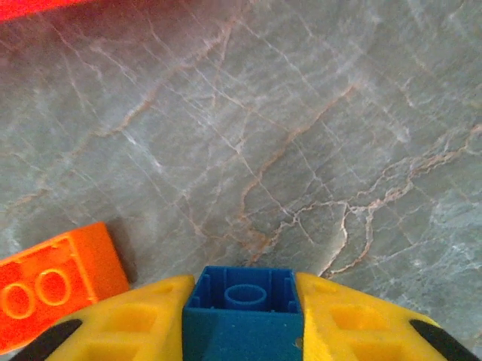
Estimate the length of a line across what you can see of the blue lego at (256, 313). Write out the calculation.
Real span: about 3.0 cm
Opposite edges: (183, 313), (302, 313)
Apparent span = 302 - 183 = 119 px
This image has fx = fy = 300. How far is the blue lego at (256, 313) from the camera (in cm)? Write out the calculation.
Distance = focal length * real span / apparent span = 300 * 3.0 / 119 = 7.6 cm
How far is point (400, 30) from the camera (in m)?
0.101
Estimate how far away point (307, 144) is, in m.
0.108
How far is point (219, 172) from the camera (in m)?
0.113
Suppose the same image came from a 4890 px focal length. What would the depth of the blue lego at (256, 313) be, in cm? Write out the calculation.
Distance = focal length * real span / apparent span = 4890 * 3.0 / 119 = 123.3 cm
